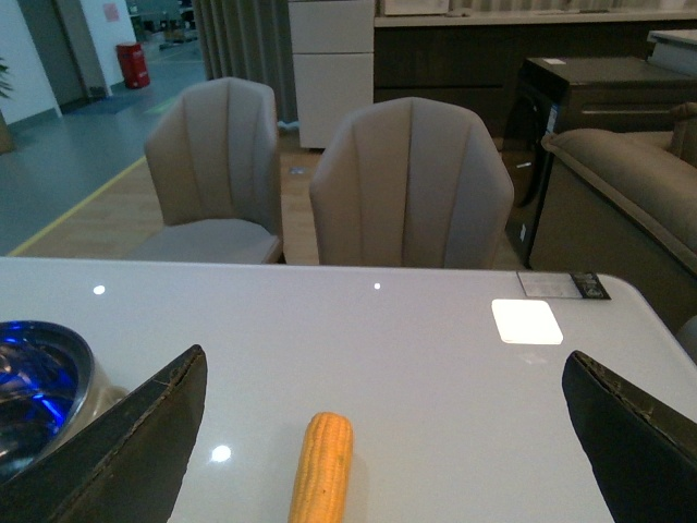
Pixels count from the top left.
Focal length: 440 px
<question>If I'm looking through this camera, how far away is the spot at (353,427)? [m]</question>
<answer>It's about 0.499 meters away.</answer>
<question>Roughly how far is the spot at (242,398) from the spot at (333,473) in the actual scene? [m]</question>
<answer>Roughly 0.190 meters in a straight line.</answer>
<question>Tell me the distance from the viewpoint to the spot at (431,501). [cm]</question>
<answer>It's roughly 42.4 centimeters from the lens.</answer>
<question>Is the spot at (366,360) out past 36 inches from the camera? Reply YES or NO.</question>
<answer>NO</answer>
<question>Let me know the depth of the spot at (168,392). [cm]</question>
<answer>Depth: 8.2 centimeters.</answer>
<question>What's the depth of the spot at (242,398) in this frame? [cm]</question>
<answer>It's 53.9 centimeters away.</answer>
